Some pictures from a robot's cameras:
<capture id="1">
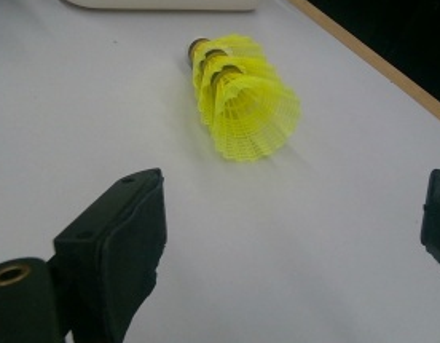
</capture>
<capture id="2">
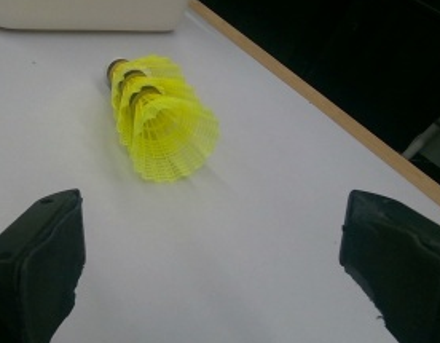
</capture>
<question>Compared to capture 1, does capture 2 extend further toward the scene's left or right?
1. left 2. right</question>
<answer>2. right</answer>
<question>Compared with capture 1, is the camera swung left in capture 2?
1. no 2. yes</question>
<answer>1. no</answer>
